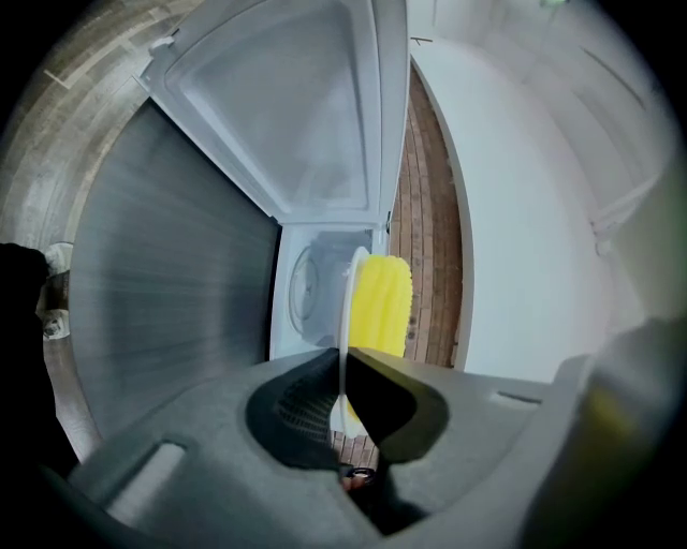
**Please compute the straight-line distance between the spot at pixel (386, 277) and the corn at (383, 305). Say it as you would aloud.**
twenty-three millimetres

